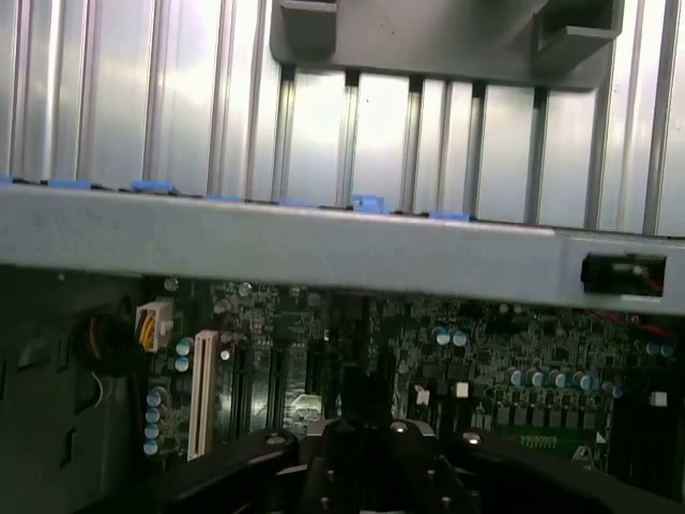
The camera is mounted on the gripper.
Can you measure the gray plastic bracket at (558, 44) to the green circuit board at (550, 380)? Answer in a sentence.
It comes to 19.0 centimetres.
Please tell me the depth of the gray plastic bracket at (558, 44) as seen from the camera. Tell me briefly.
Roughly 22.9 centimetres.
